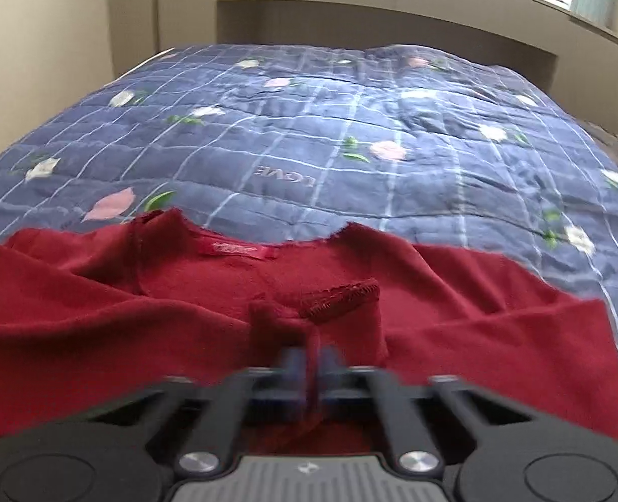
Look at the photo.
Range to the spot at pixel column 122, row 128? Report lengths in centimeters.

45.5 centimetres

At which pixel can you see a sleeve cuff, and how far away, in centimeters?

column 341, row 299, 16.4 centimetres

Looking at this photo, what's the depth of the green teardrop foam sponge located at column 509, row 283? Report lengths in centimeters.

I don't see the green teardrop foam sponge anywhere in the frame.

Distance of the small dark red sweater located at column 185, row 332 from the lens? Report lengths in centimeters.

19.0 centimetres

